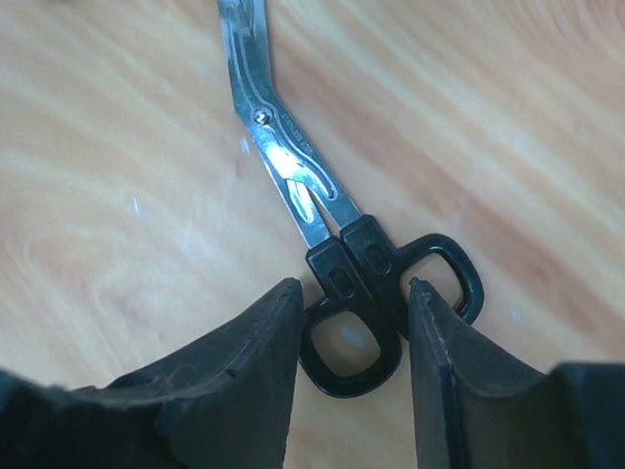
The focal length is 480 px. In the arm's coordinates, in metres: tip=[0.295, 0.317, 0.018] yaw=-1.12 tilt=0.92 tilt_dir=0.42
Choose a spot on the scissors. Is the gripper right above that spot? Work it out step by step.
Scissors: at (358, 265)
Spot straight below the gripper: (350, 291)
Error right in the image ≈ 0.003 m
Error up in the image ≈ 0.009 m
Image right, in the arm's axes = (cos(yaw), sin(yaw)) = (cos(-1.12), sin(-1.12)) = (0.436, -0.900)
Image up, in the arm's axes = (-sin(yaw), cos(yaw)) = (0.900, 0.436)
Move = error right × image right + error up × image up = 0.003 × (0.436, -0.900) + 0.009 × (0.900, 0.436) = (0.009, 0.001) m
New position = tip + move = (0.295, 0.317) + (0.009, 0.001) = (0.304, 0.318) m
Length of the move = √(0.009² + 0.001²) = 0.009 m
Lined up (within 0.02 m)? 0.009 < 0.02, so yes
